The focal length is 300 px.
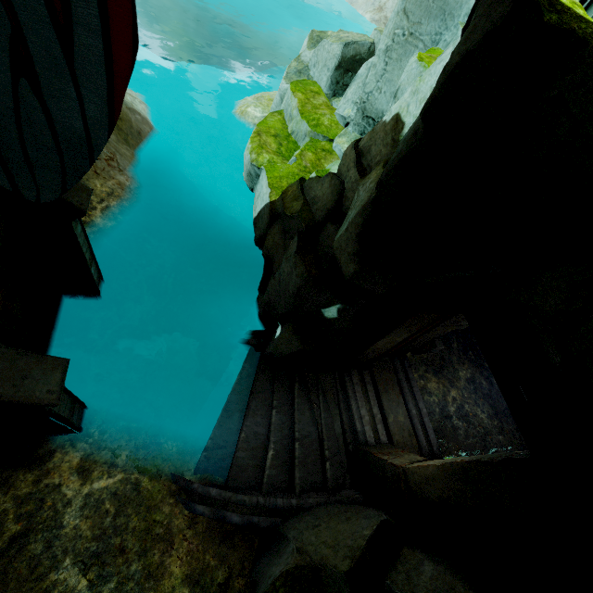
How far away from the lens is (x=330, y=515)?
17.8 feet

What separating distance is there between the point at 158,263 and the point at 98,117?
8116 millimetres

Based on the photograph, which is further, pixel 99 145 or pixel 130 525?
pixel 130 525

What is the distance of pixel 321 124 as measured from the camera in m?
9.90

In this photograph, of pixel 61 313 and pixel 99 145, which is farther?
pixel 61 313

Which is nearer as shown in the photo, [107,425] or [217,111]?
[107,425]

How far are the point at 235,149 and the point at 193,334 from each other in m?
9.60

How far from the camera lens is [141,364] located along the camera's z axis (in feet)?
25.7

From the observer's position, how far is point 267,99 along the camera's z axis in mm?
15398

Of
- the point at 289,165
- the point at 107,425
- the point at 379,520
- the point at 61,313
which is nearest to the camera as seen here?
the point at 379,520

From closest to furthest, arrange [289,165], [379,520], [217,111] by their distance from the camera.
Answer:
[379,520], [289,165], [217,111]

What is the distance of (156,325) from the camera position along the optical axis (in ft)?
27.9

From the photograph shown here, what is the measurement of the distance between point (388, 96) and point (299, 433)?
9.60 metres

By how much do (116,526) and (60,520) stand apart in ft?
3.06

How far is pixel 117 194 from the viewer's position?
966 cm

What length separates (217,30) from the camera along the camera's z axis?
28141mm

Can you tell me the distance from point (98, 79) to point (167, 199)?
32.4 ft

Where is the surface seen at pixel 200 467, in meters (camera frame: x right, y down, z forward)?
(-2.15, 3.84, 6.66)

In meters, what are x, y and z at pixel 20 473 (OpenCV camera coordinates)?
(-5.07, 3.27, 5.46)

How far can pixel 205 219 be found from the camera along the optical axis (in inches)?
440

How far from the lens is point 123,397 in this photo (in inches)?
283

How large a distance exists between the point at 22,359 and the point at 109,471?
3.39 m

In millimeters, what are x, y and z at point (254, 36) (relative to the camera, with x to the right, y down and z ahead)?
(-4295, -26475, 30203)
